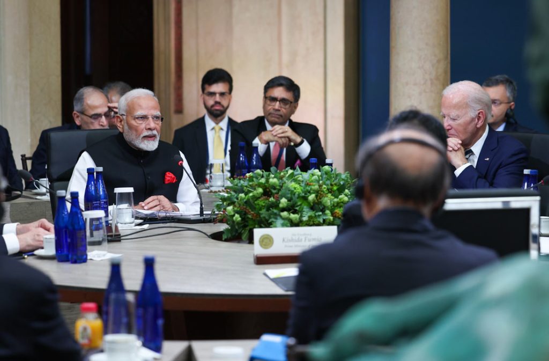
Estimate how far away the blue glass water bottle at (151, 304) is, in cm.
400.8
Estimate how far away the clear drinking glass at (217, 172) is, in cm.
1054.7
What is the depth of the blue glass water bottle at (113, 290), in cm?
377.9
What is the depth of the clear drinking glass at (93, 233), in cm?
655.5
